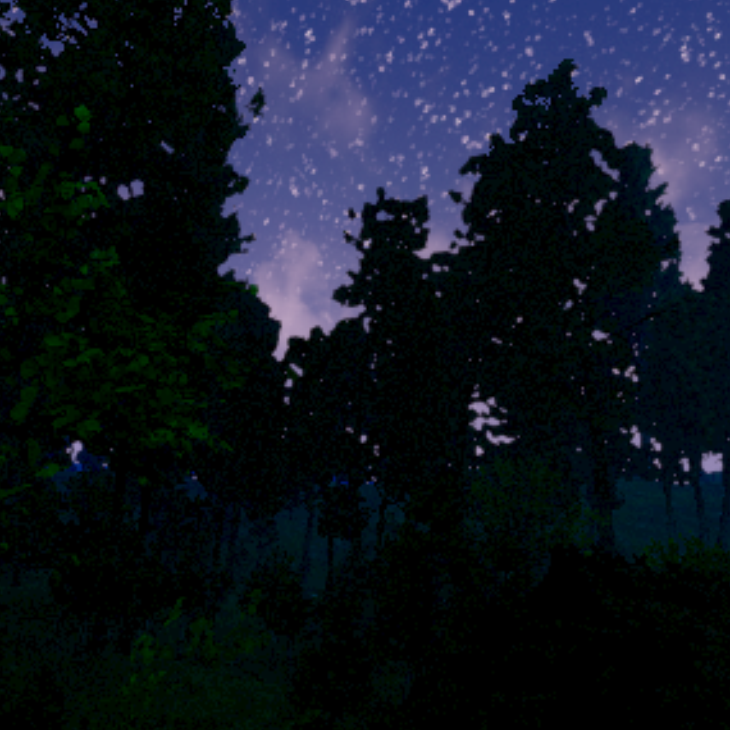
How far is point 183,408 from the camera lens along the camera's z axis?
12431 millimetres

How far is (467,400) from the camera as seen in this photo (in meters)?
66.4

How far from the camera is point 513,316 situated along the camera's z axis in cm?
6585

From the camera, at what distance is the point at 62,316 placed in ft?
52.9

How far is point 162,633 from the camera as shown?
220 ft

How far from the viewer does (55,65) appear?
145 ft

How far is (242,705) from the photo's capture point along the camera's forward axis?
3776 centimetres

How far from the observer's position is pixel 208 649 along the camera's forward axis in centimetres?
513

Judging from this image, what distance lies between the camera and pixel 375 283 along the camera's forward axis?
66.6m
